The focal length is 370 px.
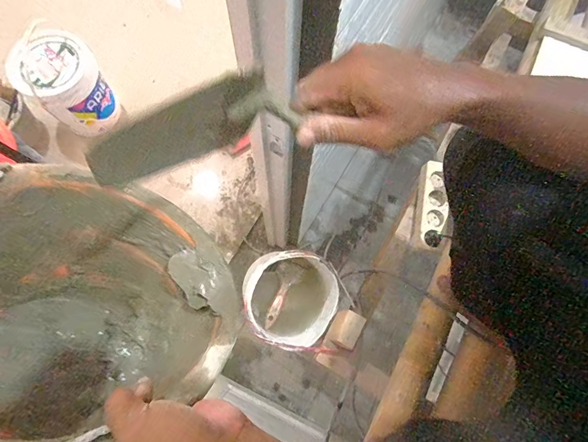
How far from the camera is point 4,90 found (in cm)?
154.3

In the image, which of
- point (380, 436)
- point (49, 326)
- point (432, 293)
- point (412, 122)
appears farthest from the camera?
point (432, 293)

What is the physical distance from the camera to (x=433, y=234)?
29.54 inches

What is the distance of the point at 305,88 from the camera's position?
0.910 feet

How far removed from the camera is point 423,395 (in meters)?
0.586

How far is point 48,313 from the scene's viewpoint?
0.385 metres

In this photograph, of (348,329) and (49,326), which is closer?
(49,326)

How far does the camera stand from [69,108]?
143.4 cm

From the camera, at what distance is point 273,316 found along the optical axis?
765mm

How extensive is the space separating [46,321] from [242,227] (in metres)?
1.230

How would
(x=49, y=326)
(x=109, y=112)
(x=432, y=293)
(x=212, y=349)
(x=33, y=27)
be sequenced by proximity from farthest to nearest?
(x=109, y=112)
(x=33, y=27)
(x=432, y=293)
(x=49, y=326)
(x=212, y=349)

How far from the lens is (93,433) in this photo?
22.3cm

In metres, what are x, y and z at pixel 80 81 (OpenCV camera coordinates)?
(-0.848, -0.552, 1.453)

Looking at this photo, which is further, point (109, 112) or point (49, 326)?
point (109, 112)

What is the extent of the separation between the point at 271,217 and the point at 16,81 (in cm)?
105.5

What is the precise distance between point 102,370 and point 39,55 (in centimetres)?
145.7

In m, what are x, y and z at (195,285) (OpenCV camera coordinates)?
(-0.096, 0.063, 0.356)

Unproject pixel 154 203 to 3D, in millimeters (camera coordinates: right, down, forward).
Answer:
(-142, -18, 372)

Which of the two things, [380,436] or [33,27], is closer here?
[380,436]

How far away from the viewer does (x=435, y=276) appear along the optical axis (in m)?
0.665

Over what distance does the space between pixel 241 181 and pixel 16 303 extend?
129.8 centimetres

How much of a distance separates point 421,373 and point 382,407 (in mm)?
85

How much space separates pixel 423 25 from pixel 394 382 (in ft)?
1.845
